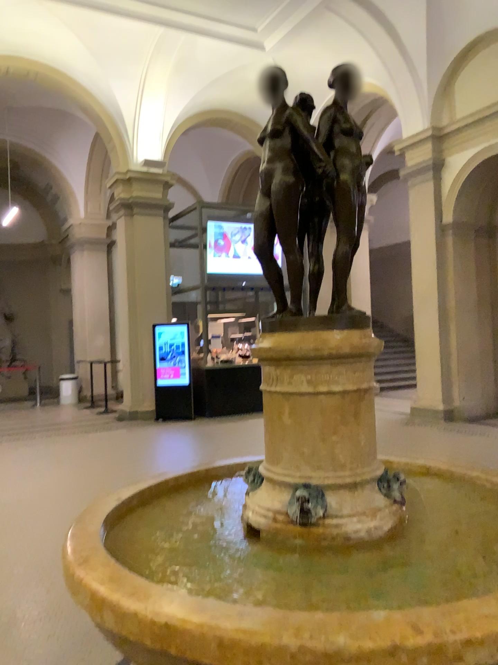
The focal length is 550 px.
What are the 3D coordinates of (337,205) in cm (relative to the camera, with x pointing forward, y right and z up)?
(211, 34, 46)

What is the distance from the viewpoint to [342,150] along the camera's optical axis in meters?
2.13

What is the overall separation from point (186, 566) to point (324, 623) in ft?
2.57

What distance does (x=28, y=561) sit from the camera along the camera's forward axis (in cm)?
378

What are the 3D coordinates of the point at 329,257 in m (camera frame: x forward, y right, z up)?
(2.14, 0.32, 0.26)

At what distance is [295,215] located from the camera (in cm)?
208

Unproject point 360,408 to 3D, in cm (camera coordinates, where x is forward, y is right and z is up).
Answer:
(207, 42, -31)

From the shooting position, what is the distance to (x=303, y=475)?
6.61 ft

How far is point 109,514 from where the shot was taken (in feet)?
7.59

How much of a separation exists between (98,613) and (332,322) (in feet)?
3.94

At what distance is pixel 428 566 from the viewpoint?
1929 mm

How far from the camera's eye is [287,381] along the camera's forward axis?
2.06 meters

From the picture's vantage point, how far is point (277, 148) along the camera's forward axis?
2.19 metres

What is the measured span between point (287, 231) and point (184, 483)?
145 cm

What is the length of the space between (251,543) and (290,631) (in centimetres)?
80

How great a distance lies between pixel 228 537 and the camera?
2.17m

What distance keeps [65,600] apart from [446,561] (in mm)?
2333

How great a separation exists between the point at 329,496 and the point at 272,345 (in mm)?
582
